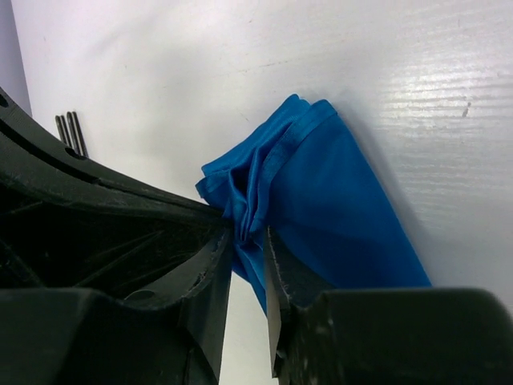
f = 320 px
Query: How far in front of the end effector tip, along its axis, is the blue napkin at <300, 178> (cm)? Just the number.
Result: 1.8
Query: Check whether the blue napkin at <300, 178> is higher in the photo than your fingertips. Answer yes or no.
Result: Yes.
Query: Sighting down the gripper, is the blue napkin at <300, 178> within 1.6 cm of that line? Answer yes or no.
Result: No.
